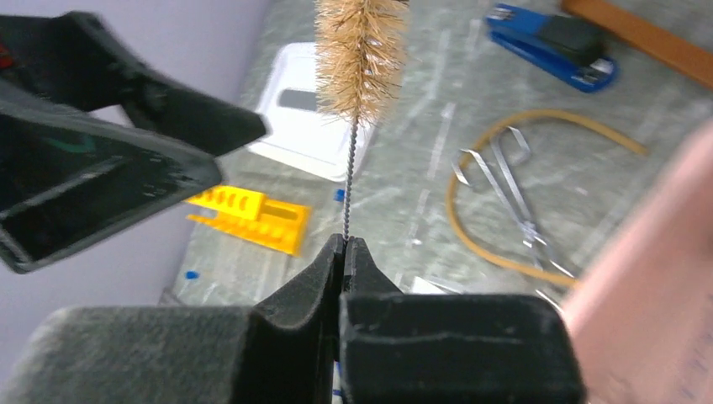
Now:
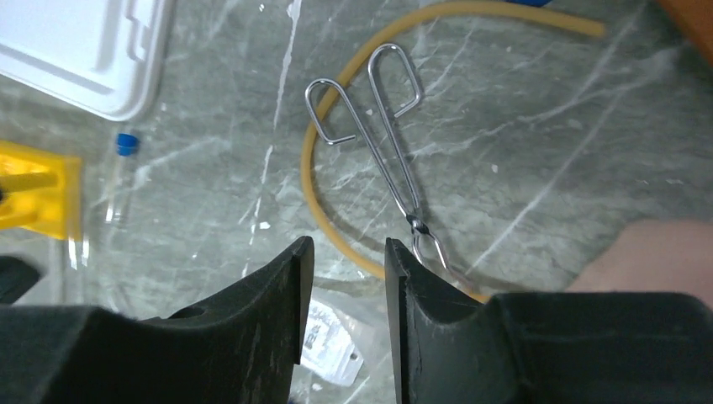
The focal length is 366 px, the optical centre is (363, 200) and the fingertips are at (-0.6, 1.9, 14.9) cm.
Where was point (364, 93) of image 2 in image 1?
[488, 154]
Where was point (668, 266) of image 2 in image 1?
out of view
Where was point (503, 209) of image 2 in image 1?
[590, 219]
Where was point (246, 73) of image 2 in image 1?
[417, 150]
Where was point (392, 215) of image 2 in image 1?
[506, 229]
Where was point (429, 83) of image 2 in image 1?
[533, 143]
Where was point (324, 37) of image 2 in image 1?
[465, 125]
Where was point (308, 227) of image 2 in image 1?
[445, 241]
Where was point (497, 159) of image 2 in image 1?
[583, 185]
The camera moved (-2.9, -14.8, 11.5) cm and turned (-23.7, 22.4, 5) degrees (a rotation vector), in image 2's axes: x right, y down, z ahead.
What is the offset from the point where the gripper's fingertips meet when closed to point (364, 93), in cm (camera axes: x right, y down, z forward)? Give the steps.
Same point in image 1: (488, 154)
Lens distortion: small
Without the rotation = (488, 154) rotated by (23.7, -22.4, -5) degrees = (334, -19)
Disparity in y = -19 − 93 = -112 px
Pixels from centre = -19 − 200 = -219 px
Depth = (focal length × move down − pixels from centre × move ahead) / disparity = (366 × (-14.8) − (-219) × 11.5) / (-112) = (-5416.8 − (-2518.5)) / (-112) = -2898.3 / (-112) = 25.9 cm
Right of the camera = (x − centre x) × depth / focal length = (364 − 363) × 25.9 / 366 = 0.1 cm
Down from the camera = (y − centre y) × depth / focal length = (93 − 200) × 25.9 / 366 = -7.6 cm
Offset = (right, down, depth) − fingertips = (0.1, -7.6, 25.9) − (-0.6, 1.9, 14.9) = (0.7, -9.5, 11.0) cm
Between the fingers? no
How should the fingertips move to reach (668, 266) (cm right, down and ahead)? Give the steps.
Same point in image 1: out of view, so can't triangulate
Estimated depth ≈ 22.4 cm
Right of the camera ≈ 18.9 cm
Down from the camera ≈ 4.1 cm
Offset = (right, down, depth) − fingertips = (18.9, 4.1, 22.4) − (-0.6, 1.9, 14.9) = (19.5, 2.2, 7.5) cm
Between the fingers? no
